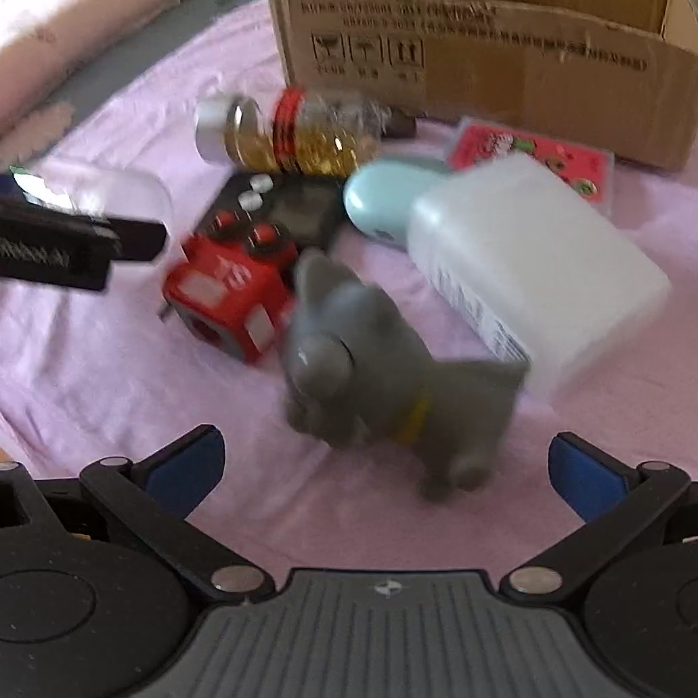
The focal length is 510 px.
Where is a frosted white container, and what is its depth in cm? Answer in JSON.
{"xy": [553, 287], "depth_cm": 15.5}
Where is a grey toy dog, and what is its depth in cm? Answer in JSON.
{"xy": [365, 378], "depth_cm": 12.8}
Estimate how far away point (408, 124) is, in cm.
27.0
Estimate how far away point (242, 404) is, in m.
0.177
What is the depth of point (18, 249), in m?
0.116
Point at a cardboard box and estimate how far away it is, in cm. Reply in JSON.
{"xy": [591, 51], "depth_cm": 21.0}
